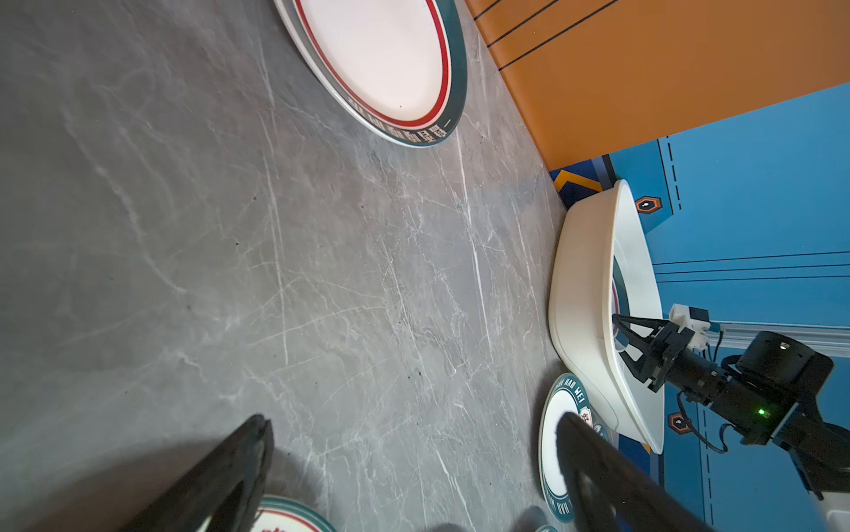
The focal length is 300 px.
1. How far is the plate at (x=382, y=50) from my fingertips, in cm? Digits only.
27.0
